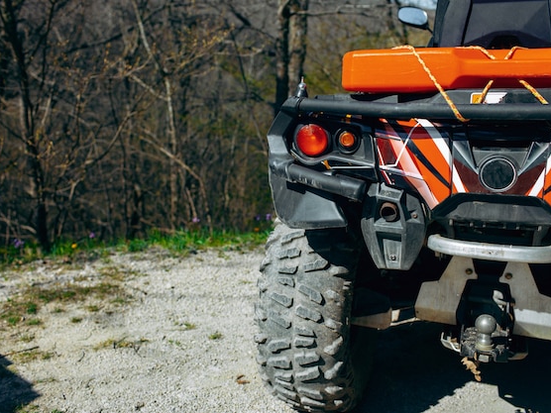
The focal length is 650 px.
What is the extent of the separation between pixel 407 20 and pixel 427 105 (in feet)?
4.51

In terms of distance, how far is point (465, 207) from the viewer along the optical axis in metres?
2.64

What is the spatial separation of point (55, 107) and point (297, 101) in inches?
402

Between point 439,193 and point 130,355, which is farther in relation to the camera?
point 130,355

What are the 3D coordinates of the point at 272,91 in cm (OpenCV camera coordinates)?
(-8, -247, 1404)

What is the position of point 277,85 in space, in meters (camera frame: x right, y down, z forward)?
(0.05, -2.29, 12.38)

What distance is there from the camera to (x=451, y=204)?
2653mm

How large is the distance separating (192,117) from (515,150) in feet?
40.5

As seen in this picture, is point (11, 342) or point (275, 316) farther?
point (11, 342)

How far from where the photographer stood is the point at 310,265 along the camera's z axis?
3.06m

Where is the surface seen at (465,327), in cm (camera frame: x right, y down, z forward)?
(87, 55, 299)

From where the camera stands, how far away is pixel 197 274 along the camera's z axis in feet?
19.7

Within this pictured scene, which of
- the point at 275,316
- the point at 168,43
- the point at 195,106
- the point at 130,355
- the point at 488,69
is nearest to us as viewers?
the point at 488,69

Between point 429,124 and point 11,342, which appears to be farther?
point 11,342

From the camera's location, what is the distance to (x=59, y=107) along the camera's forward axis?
1233 cm

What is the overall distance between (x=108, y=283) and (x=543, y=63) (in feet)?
13.7

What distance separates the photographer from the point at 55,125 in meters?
12.7

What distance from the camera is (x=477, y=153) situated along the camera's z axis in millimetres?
2637

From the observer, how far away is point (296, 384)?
3.18 meters

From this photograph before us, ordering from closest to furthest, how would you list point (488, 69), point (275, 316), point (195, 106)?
1. point (488, 69)
2. point (275, 316)
3. point (195, 106)

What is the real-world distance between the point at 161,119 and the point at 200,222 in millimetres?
3256

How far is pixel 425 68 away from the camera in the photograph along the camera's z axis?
2.65 m

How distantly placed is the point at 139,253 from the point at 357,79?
4.56 metres
